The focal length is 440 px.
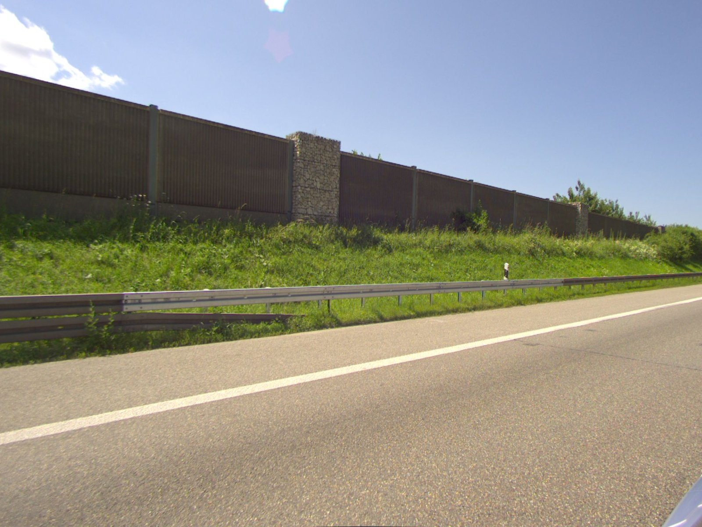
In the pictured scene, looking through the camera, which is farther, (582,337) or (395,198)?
(395,198)

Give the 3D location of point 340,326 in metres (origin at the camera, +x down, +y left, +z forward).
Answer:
(1.32, 0.22, 9.62)

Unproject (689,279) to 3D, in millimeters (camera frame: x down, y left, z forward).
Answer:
(1020, -23259, 29120)

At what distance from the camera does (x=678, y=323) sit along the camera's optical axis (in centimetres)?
1001

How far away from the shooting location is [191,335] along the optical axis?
7844 mm

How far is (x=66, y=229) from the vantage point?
11.0 m

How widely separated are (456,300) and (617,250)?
2736cm

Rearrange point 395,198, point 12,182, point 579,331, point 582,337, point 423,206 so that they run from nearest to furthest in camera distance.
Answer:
point 582,337
point 579,331
point 12,182
point 395,198
point 423,206

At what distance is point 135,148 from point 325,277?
22.2 ft

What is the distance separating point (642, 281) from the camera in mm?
23837

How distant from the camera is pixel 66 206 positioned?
12.0m

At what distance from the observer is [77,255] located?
10449mm

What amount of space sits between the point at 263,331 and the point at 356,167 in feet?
38.8

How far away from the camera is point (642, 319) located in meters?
10.7

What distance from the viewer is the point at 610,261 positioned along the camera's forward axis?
99.9ft

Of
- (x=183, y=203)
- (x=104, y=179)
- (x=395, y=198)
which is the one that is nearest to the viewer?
(x=104, y=179)

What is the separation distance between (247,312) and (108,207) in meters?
6.71

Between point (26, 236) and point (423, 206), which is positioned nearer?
point (26, 236)

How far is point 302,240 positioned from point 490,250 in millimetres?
11117

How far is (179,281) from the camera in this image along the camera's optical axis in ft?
36.2

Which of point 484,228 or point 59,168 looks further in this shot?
point 484,228

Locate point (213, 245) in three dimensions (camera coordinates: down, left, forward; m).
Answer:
(-0.53, 4.09, 13.14)

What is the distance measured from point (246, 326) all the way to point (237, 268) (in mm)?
4612
